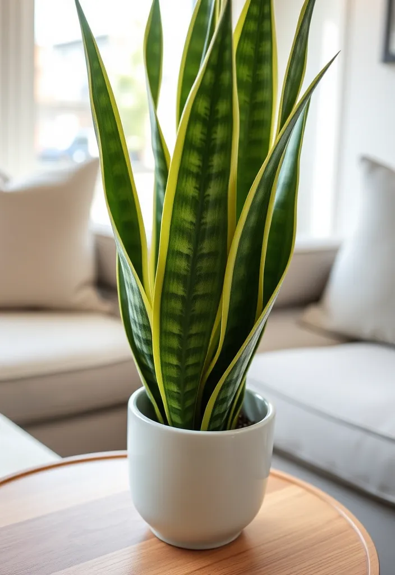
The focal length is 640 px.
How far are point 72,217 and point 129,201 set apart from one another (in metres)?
1.34

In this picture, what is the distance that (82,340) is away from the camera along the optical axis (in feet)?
5.66

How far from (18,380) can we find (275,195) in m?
1.07

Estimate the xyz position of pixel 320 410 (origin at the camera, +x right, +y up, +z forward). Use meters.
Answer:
(0.26, -0.26, 1.35)

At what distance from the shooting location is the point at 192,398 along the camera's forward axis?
2.19 ft

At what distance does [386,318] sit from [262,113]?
116cm

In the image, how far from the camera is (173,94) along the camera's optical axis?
321 centimetres

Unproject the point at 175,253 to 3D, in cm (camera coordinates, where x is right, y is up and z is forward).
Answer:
(-2, 3, 61)

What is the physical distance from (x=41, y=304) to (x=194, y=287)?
142cm

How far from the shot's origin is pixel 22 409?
1522 mm

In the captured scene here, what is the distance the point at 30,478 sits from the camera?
823mm

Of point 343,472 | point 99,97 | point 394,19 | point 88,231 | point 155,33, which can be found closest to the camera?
point 99,97

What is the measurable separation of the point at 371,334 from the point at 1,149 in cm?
169

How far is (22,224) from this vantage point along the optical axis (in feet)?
6.26

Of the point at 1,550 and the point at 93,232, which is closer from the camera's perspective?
the point at 1,550

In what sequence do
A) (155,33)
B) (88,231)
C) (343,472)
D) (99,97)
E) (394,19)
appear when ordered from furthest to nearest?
(394,19)
(88,231)
(343,472)
(155,33)
(99,97)

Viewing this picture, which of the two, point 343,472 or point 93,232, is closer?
point 343,472

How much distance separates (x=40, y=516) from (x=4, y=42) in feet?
7.40

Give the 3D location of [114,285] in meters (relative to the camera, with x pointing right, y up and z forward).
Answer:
(-0.28, 0.01, 2.15)

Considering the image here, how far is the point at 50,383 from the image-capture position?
1.56 m

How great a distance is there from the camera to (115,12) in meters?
2.87

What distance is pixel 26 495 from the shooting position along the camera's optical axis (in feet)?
2.54

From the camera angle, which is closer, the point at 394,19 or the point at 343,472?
the point at 343,472
